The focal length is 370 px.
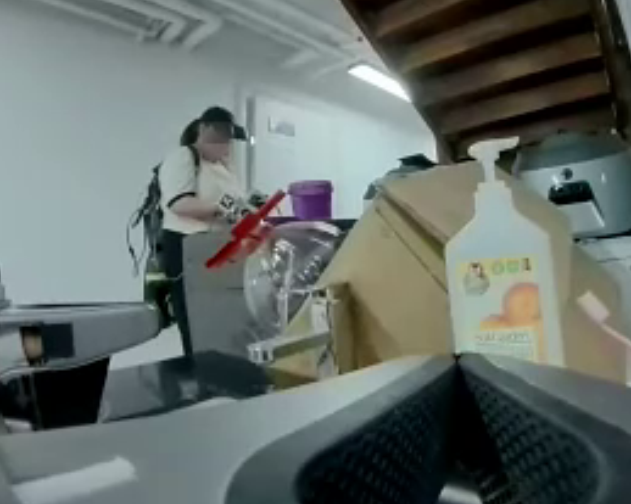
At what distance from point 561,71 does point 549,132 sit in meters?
0.504

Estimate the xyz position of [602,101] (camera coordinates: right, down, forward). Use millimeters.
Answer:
(1724, -894, 1647)

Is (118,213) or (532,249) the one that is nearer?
(532,249)

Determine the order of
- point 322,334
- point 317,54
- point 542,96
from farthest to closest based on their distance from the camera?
point 317,54 → point 542,96 → point 322,334

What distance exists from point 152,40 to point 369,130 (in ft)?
7.285

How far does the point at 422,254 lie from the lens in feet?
1.395

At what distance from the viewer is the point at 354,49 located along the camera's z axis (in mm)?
2861

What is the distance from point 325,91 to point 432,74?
155.8 cm

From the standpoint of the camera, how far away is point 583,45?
1.392m

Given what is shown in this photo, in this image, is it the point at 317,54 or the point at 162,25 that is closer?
the point at 162,25

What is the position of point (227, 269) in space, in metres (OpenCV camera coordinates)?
(-0.241, 0.049, 1.087)

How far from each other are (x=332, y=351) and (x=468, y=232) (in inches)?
11.09

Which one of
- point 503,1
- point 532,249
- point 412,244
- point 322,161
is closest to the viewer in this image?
point 532,249

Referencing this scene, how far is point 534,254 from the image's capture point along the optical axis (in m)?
0.272

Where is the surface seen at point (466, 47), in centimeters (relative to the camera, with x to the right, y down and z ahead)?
(77.6, -112.7, 169.8)

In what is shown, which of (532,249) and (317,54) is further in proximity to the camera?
(317,54)

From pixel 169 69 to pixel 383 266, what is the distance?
2713mm

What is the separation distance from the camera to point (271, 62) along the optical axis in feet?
10.080

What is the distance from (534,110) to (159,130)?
2547 mm

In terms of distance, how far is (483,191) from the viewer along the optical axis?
0.315m

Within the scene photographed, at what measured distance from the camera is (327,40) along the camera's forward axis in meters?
2.684

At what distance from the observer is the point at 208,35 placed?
238.1 centimetres

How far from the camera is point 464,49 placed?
1.715 meters
